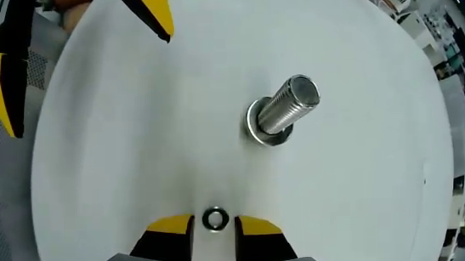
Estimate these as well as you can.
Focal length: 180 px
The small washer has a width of 0.020m.
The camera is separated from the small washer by 0.124m.
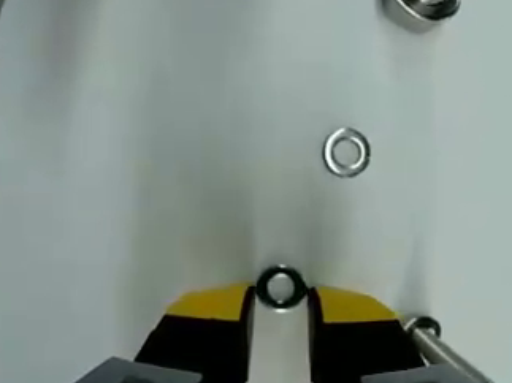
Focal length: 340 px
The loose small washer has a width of 0.019m.
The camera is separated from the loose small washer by 0.131m.
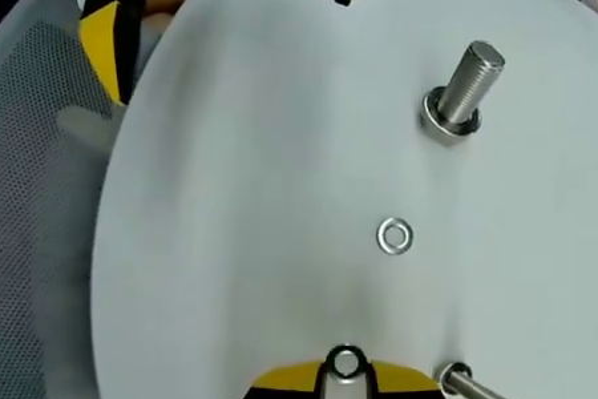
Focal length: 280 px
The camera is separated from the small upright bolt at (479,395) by 0.097m.
